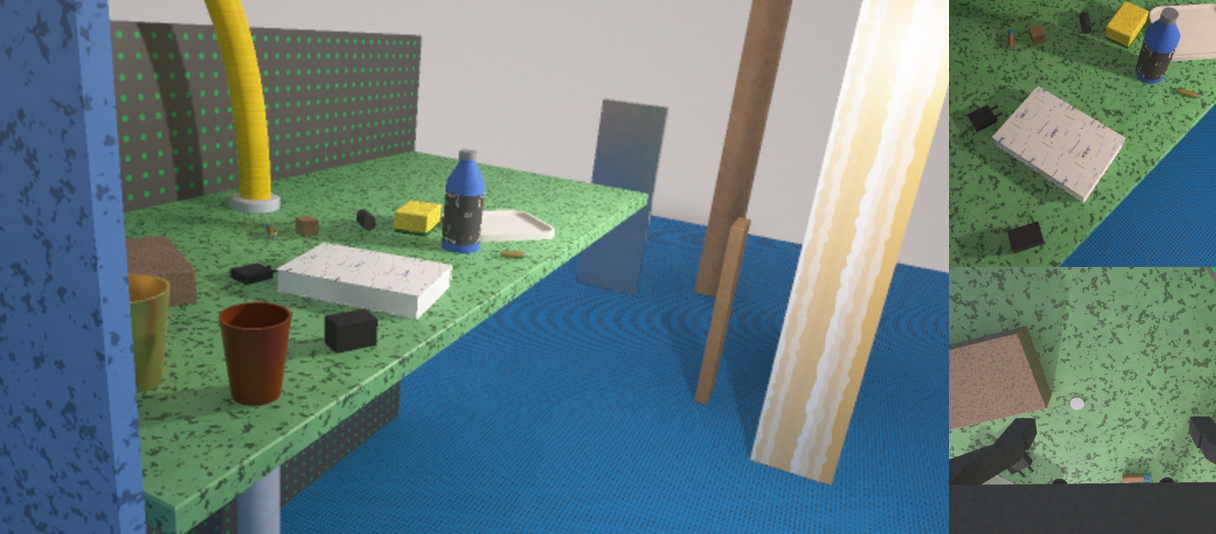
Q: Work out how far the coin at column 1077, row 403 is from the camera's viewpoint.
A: The depth is 40.6 cm.
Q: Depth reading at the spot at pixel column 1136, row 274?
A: Estimated at 32.4 cm.
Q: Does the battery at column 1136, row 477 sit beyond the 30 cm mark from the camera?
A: yes
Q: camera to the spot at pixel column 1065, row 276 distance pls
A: 33.3 cm from the camera.
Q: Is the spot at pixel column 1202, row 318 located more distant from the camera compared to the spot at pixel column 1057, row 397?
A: no
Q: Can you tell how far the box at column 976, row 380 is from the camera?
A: It's roughly 35.3 cm from the lens.
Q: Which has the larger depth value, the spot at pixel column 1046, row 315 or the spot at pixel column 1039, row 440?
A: The spot at pixel column 1039, row 440 is the farther one.
